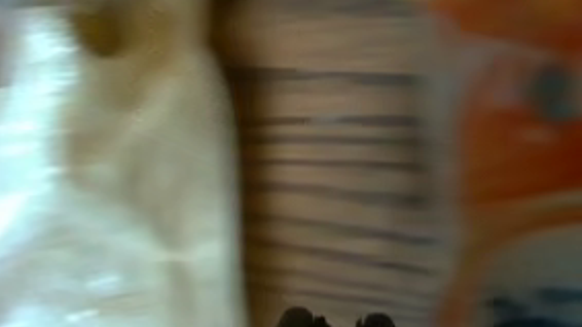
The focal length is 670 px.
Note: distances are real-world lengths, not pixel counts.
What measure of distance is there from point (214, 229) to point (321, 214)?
0.071 feet

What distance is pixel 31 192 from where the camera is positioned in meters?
0.099

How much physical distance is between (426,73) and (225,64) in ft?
0.136

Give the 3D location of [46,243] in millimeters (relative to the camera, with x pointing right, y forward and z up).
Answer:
(-36, 105, -12)

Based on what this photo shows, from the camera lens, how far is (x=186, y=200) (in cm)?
11.6

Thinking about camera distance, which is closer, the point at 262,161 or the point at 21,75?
the point at 21,75

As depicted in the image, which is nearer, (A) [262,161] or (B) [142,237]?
(B) [142,237]

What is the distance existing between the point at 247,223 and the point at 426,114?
0.047 metres

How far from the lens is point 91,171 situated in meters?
0.102

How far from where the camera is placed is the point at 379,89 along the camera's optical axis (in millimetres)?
117

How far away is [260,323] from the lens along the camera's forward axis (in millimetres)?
148

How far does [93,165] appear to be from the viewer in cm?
10.2

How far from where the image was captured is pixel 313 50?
0.396 feet

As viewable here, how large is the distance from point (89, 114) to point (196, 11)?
2.6cm

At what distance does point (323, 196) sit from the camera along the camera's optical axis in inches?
5.09

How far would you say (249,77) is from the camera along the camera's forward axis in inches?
5.11

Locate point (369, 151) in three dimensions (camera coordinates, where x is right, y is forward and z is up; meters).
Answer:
(0.014, 0.121, 0.002)

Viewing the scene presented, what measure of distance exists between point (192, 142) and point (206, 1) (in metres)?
0.032

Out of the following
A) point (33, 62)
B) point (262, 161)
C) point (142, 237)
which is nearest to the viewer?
point (33, 62)

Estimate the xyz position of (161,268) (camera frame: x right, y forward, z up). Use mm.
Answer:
(-22, 119, -18)

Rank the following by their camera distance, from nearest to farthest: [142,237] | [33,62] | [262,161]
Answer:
[33,62], [142,237], [262,161]

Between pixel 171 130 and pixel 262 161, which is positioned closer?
pixel 171 130
